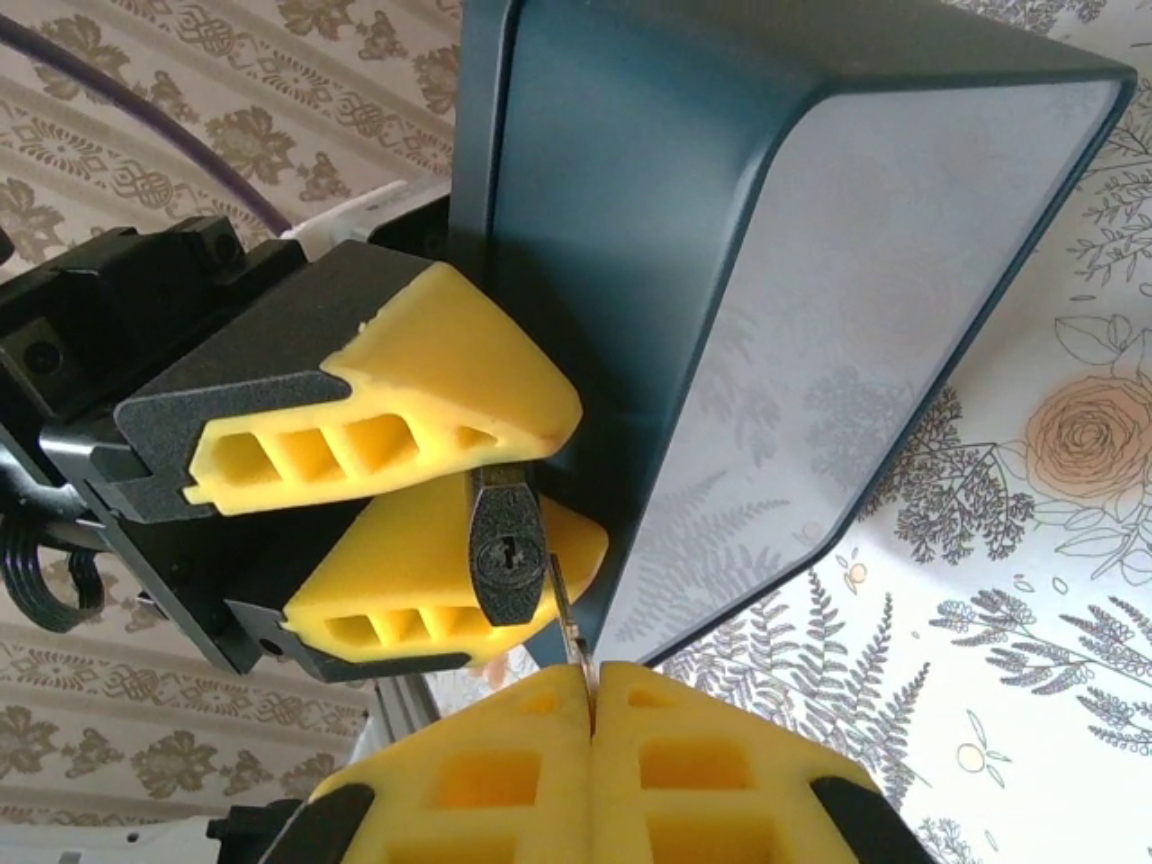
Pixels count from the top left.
Horizontal direction for moving the padlock to the dark-blue box at (720,270)? (left/right)
right
Is the width of the padlock under 30 millimetres? Reply YES or NO.
YES
For reaching the dark-blue box at (720,270), does the padlock go up or down in the picture?
up
